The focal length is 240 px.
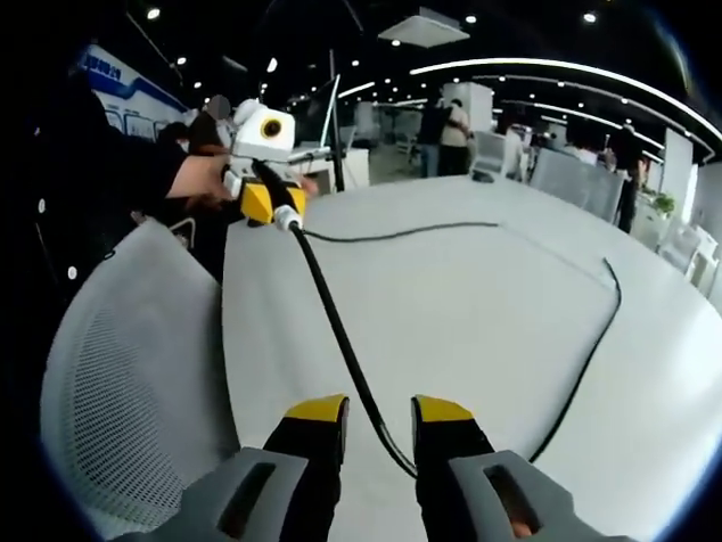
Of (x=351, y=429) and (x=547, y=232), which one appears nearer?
(x=351, y=429)

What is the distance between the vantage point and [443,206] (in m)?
0.587

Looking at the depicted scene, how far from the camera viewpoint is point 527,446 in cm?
12.4

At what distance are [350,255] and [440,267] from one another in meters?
0.149

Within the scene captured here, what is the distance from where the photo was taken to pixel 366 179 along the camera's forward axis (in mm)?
2101

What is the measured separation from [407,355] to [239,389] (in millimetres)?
176

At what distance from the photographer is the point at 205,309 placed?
1.065ft

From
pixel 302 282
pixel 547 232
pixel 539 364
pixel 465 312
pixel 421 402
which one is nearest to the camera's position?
pixel 421 402

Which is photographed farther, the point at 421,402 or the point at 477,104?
the point at 477,104

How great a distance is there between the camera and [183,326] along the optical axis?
0.255 metres

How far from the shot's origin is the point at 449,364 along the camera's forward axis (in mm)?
213

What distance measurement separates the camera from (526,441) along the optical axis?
12.9 cm

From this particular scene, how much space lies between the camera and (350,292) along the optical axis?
0.323 meters

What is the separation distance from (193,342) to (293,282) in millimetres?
173

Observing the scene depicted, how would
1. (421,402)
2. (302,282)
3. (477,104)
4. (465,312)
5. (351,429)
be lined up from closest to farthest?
(421,402), (351,429), (465,312), (302,282), (477,104)

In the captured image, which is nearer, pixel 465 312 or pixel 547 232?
pixel 465 312

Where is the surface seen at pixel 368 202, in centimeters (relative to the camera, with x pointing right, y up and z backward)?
(1.9, 18.8, -64.1)

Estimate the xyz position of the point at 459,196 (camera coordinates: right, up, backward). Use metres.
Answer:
(0.295, 0.228, -0.665)

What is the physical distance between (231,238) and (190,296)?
0.259m

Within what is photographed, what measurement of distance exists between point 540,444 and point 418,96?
6253mm

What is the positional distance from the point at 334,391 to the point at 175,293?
269 mm

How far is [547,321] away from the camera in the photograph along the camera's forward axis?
9.29 inches

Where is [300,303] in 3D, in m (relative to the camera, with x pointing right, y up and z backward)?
(-0.081, -0.042, -0.311)
